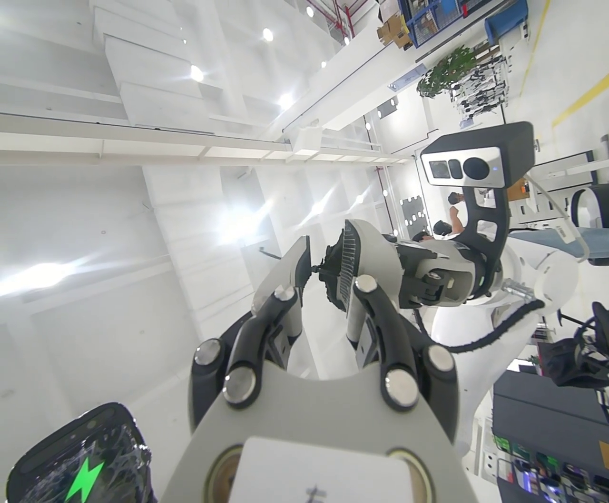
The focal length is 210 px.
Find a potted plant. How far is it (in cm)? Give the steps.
Pixel: (453, 67)
Endpoints: (438, 62), (454, 83)
Apparent size = √((454 − 438)² + (83 − 62)²) = 26 px
Real size ≈ 54.0 cm
Distance from the camera = focal length × real size / apparent size = 210 × 54.0 / 26 = 436.2 cm
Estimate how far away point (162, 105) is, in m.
3.701
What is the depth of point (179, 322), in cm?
398.3
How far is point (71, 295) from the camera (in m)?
3.246
